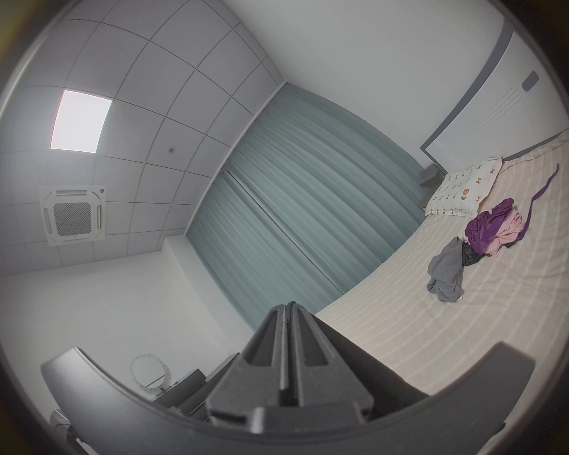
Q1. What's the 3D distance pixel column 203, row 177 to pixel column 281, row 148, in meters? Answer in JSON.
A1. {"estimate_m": 1.33}

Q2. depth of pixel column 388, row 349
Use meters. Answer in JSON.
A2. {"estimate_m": 0.45}

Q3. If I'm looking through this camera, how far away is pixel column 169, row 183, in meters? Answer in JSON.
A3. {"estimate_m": 1.84}

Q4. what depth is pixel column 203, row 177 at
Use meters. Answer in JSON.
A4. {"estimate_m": 2.24}

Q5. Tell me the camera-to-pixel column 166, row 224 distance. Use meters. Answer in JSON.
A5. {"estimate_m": 2.30}

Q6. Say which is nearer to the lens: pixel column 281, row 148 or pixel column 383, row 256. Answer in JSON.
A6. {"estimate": "pixel column 383, row 256"}

